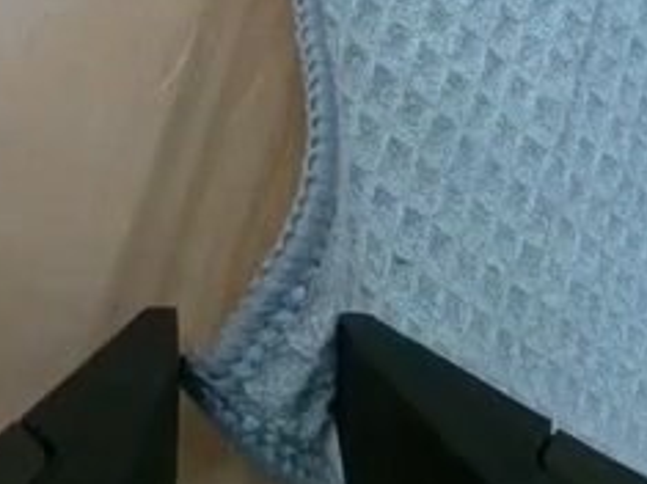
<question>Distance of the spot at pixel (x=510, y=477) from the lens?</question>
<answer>It's about 0.070 m away.</answer>
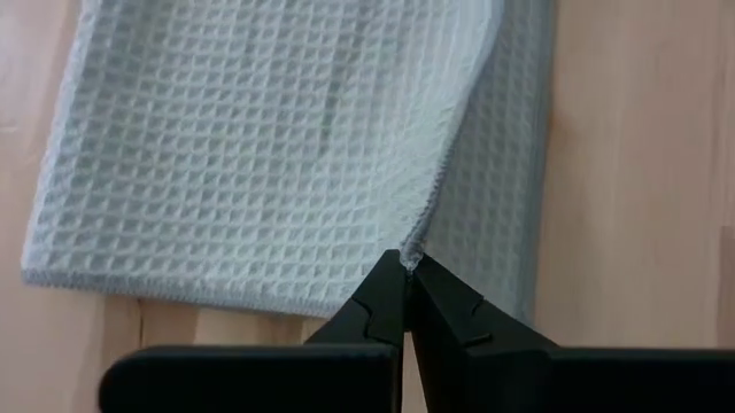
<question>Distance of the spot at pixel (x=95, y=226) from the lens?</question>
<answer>It's about 0.152 m away.</answer>
